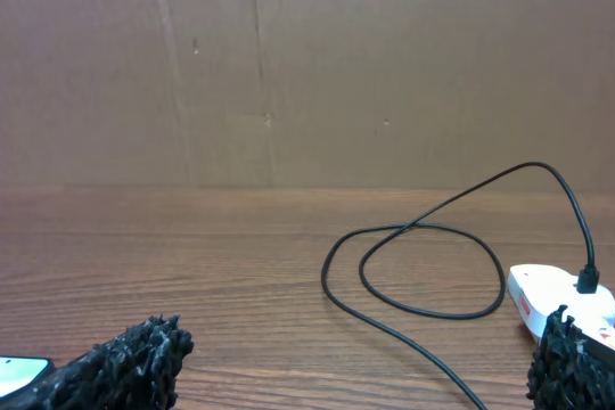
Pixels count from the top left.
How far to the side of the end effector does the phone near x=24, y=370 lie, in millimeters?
271 millimeters left, approximately.
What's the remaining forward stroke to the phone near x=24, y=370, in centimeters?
It's 13.8 centimeters.
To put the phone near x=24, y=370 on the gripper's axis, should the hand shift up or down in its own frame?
Move down.
